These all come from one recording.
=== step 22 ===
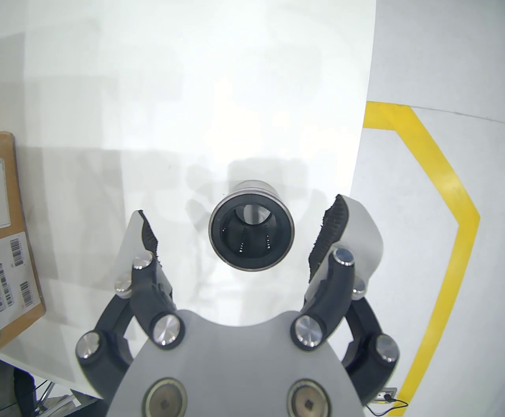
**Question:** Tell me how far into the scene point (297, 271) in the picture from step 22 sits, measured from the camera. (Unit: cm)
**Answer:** Around 18.2 centimeters.

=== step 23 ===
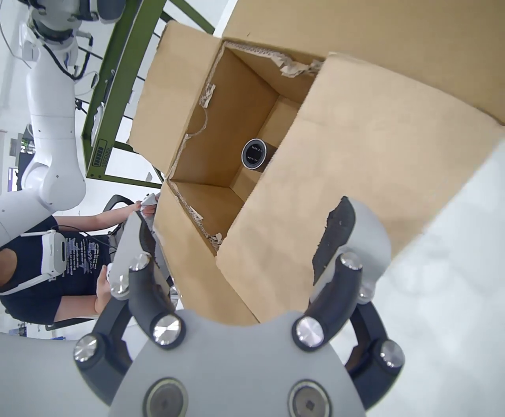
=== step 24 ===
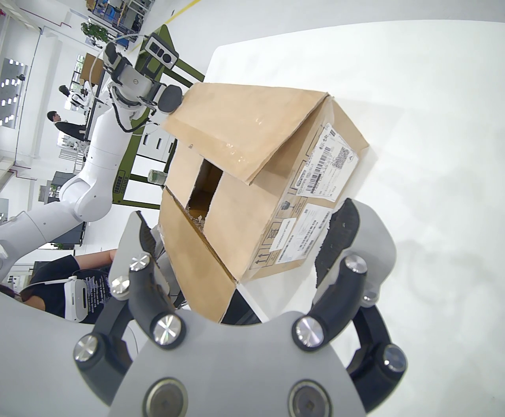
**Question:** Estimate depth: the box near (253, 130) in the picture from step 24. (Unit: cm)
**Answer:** Around 21.6 centimeters.

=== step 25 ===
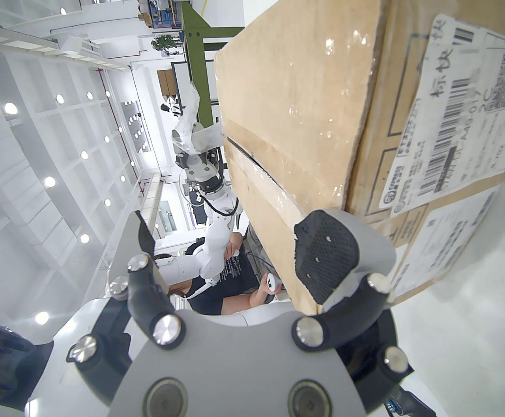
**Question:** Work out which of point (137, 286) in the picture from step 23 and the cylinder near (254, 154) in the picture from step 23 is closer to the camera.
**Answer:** Point (137, 286) in the picture from step 23.

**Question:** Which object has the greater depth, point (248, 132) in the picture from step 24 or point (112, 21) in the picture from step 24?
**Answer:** Point (112, 21) in the picture from step 24.

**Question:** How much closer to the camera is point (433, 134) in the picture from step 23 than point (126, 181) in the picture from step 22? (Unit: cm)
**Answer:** 7.6 centimeters.

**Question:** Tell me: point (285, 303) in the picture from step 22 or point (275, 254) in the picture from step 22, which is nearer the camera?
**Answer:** Point (275, 254) in the picture from step 22.

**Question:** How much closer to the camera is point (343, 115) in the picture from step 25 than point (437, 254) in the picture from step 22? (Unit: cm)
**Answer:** 65.7 centimeters.

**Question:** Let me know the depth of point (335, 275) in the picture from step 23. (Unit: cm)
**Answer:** Around 7.3 centimeters.

